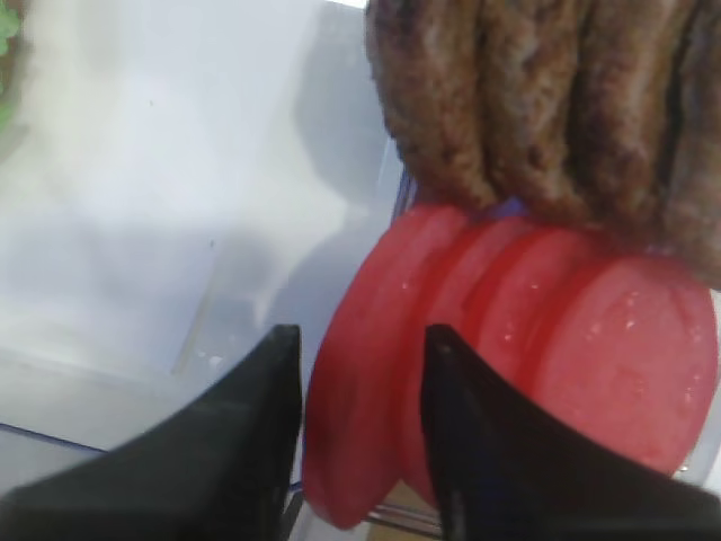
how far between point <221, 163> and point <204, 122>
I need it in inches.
0.6 inches.
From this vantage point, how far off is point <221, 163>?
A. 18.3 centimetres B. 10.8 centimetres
A
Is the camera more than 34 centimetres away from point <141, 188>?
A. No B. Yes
A
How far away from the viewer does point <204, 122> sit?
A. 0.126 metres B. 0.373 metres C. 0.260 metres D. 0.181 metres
D
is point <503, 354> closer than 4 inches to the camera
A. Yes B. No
B
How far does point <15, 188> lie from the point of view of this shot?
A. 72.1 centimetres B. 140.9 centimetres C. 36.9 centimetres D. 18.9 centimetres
D
